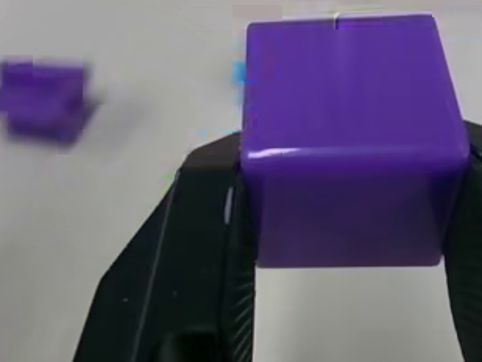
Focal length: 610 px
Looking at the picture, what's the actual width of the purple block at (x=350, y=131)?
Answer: Around 0.029 meters
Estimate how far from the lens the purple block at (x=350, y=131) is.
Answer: Around 0.078 meters
